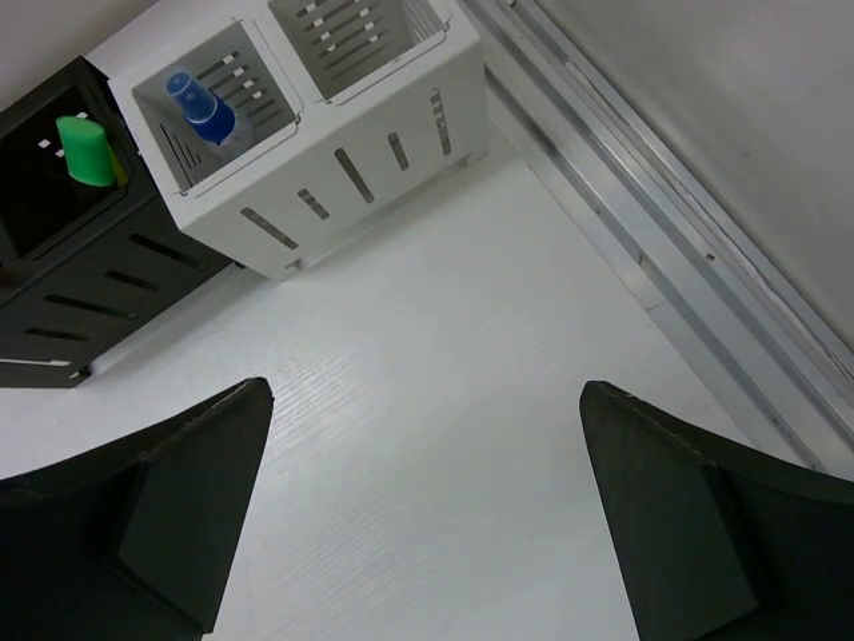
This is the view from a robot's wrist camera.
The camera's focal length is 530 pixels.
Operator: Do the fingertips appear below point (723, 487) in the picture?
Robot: no
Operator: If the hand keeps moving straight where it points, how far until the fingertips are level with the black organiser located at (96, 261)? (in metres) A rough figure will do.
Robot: 0.14 metres
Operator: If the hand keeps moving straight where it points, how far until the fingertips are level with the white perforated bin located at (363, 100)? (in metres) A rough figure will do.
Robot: 0.18 metres
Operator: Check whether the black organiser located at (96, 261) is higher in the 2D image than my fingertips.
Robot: yes
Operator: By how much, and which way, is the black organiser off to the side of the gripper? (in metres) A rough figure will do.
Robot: left by 0.19 metres
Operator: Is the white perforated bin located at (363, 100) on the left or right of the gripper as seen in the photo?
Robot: left
